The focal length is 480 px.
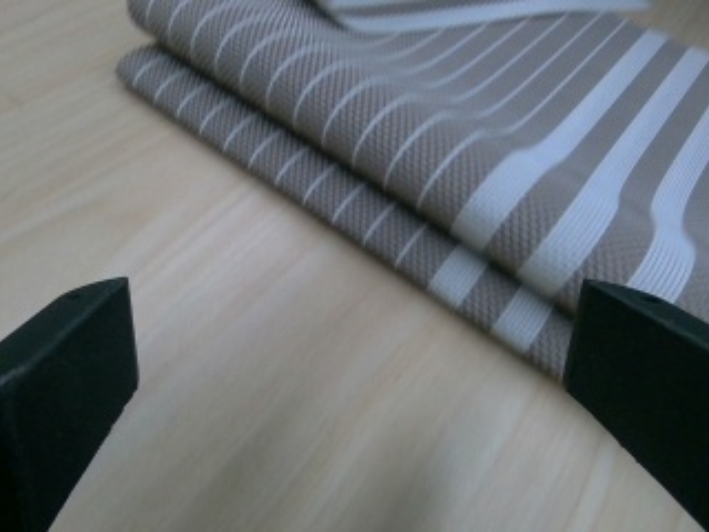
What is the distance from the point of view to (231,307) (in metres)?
0.15

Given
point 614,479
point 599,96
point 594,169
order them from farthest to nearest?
1. point 599,96
2. point 594,169
3. point 614,479

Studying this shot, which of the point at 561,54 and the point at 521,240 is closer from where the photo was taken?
the point at 521,240

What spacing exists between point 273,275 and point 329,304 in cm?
2.1

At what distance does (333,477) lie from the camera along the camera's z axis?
12.7 centimetres

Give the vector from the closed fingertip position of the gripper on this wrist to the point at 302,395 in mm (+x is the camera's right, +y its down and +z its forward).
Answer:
(-14, 31, 24)

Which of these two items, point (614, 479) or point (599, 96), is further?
point (599, 96)

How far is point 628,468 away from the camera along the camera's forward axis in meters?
0.14

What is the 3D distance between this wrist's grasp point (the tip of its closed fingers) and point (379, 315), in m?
0.04

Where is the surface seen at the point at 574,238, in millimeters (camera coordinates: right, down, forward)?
(60, -8, 139)

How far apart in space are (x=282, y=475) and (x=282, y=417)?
1.5 centimetres

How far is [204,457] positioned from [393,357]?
0.201ft

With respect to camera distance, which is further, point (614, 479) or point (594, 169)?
point (594, 169)

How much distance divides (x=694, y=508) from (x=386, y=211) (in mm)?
111

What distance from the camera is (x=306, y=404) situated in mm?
136

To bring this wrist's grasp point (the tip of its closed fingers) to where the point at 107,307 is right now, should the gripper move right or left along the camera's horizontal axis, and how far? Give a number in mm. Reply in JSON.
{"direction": "left", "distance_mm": 41}

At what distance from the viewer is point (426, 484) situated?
0.428 feet

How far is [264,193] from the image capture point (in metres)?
0.17

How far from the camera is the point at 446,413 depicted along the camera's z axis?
0.14 m

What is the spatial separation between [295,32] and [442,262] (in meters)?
0.10

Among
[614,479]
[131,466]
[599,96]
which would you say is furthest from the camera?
[599,96]

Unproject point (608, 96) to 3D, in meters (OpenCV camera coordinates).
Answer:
(0.117, -0.079, 0.235)

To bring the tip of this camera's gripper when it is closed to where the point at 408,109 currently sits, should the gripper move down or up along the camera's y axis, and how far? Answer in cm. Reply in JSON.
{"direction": "up", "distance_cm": 5.6}

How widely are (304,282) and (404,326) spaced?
0.115ft

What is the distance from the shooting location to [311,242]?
166 mm

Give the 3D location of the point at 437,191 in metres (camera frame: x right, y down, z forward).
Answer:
(0.025, -0.022, 0.148)

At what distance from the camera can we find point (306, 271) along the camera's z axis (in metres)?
0.16
